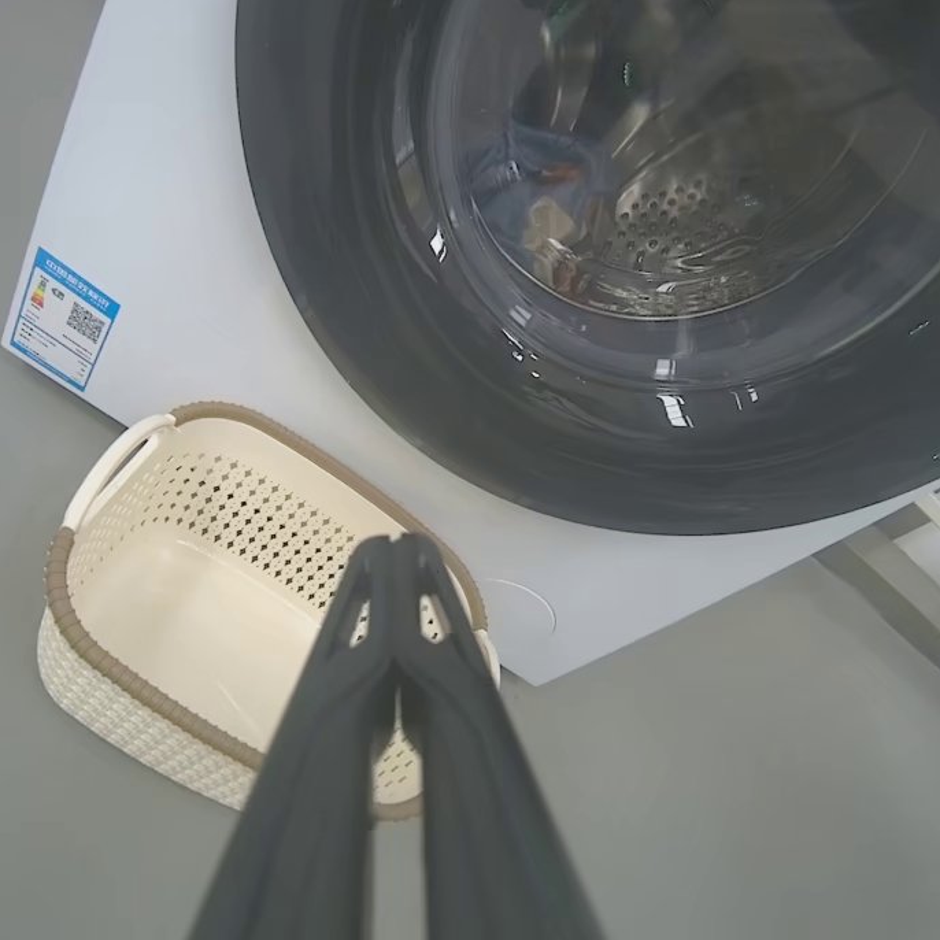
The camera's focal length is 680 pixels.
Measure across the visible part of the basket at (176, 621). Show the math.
Actual size ≈ 22.7 cm
Edges: (101, 735), (299, 438)
Size in the image = √((299 - 101)² + (735 - 438)²) = 357 px
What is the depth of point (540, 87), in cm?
36.4
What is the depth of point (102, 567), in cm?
49.6
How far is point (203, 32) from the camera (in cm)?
35.4
